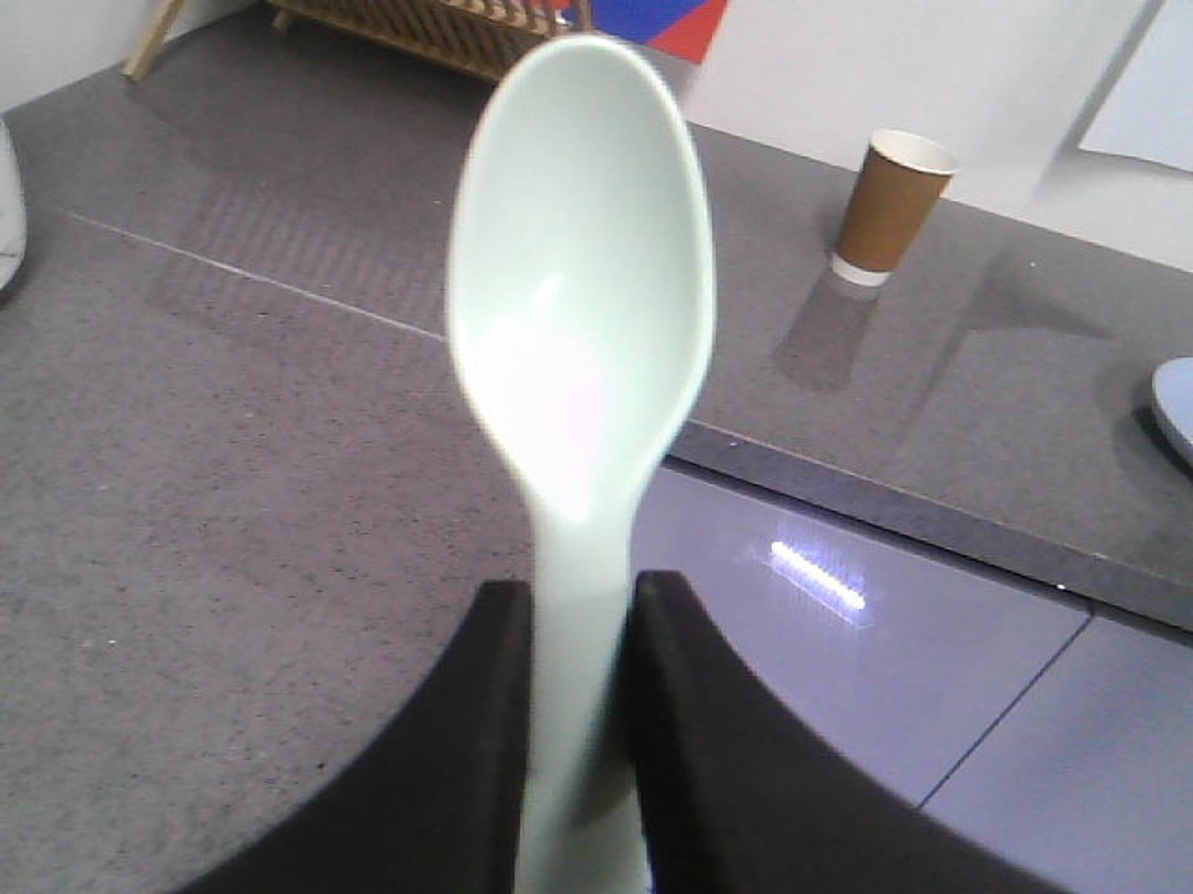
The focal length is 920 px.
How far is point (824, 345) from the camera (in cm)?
82.9
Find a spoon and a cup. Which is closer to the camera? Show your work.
Spoon: pixel (582, 284), depth ≈ 14.2 cm
Cup: pixel (908, 168), depth ≈ 84.3 cm
Depths: 14.2 < 84.3
Closer to the camera: spoon
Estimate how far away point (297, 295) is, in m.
0.732
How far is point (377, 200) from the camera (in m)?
0.872
